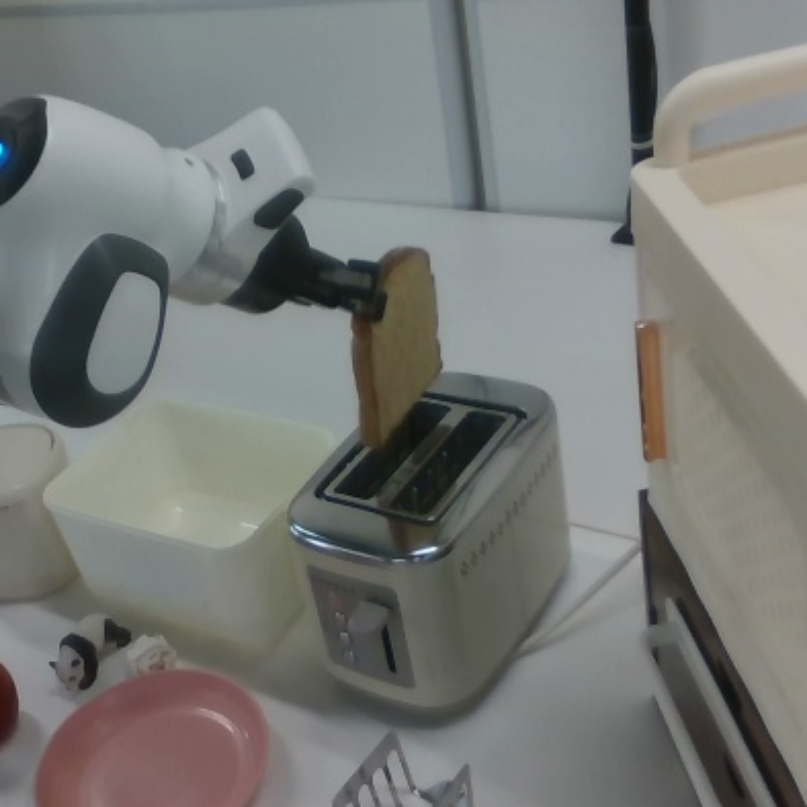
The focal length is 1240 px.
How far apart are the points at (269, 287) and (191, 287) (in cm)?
6.4
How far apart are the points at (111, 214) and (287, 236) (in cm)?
15.8
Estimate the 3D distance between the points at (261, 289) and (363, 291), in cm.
7.4
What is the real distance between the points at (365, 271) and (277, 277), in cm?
6.6
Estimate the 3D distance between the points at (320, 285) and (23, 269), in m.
0.235
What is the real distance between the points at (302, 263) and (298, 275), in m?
0.008
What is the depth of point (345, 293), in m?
0.897
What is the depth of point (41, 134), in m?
0.655
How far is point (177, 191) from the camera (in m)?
0.719
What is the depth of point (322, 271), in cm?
83.5
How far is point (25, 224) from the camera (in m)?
0.661
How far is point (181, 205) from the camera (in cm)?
72.2
